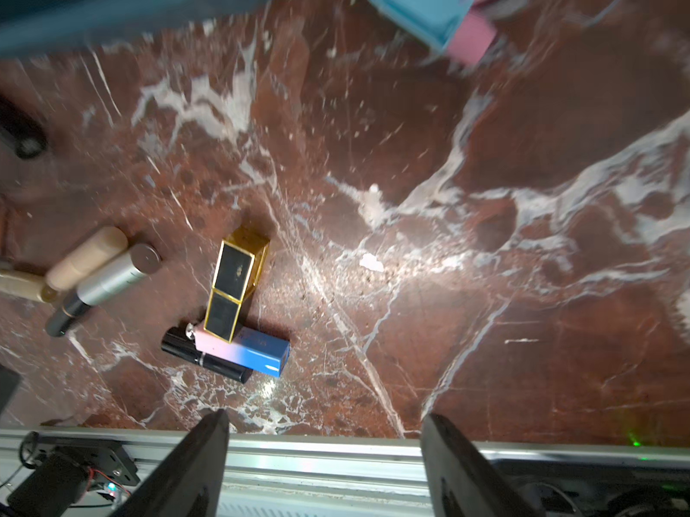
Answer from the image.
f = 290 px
From this vantage point, how far off is the spot at (181, 54) in mm? Roughly is fine.
The depth is 155 mm.

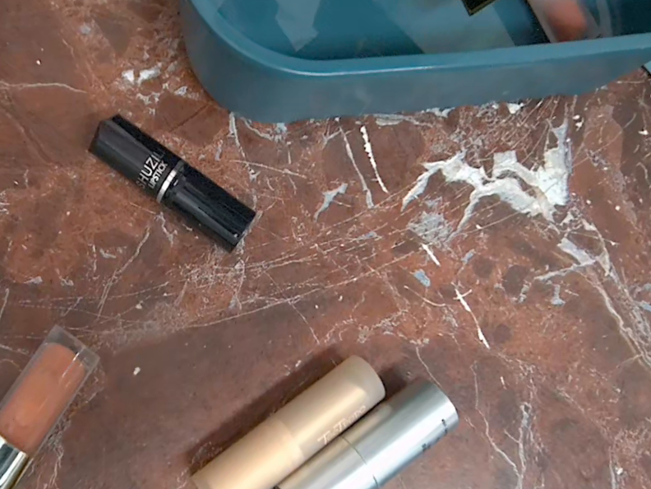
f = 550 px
From this vantage point, how far off is the spot at (2, 222) in mm? Roughly is fine.
The depth is 212 mm.

